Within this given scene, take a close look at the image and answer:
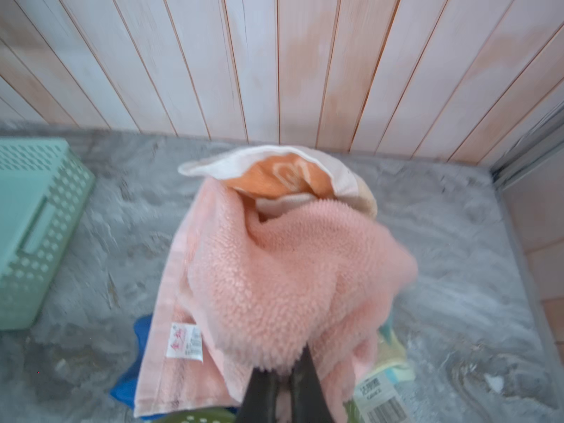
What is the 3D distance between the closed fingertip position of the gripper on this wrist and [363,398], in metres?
0.233

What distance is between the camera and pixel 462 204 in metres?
0.393

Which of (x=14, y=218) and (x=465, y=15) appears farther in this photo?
(x=14, y=218)

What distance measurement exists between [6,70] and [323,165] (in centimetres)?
59.9

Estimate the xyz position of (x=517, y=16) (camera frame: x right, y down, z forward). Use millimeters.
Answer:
(264, -204, 262)

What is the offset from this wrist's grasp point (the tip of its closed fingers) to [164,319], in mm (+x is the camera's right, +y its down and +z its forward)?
(-115, 51, 142)

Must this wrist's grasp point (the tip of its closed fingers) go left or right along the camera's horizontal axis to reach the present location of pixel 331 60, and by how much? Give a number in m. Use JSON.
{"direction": "right", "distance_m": 0.069}

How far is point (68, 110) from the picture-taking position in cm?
45.8

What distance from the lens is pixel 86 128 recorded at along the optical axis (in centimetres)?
47.9

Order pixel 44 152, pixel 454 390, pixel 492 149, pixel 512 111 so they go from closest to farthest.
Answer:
pixel 454 390, pixel 512 111, pixel 44 152, pixel 492 149

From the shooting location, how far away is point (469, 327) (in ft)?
1.042

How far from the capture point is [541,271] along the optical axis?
14.71 inches

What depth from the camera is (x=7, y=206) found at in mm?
410

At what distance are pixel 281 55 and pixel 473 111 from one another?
12.01 inches

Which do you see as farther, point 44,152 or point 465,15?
point 44,152

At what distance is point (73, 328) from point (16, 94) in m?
0.429

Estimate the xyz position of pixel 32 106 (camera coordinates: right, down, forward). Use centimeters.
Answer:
(-48.8, -19.3, 46.0)

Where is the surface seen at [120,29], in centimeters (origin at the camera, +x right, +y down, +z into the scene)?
(-22.3, -23.6, 32.3)

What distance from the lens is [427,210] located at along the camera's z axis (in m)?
0.388

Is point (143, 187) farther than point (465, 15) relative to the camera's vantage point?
Yes

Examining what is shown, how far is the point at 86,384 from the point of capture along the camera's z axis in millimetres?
300

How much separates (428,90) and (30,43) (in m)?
0.600

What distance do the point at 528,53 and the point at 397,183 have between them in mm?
210

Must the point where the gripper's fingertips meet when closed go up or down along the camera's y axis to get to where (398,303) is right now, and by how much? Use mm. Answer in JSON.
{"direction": "down", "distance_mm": 71}

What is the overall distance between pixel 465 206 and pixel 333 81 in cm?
28.8

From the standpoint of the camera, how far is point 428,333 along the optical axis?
31.5 cm

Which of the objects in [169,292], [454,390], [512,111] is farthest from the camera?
[512,111]
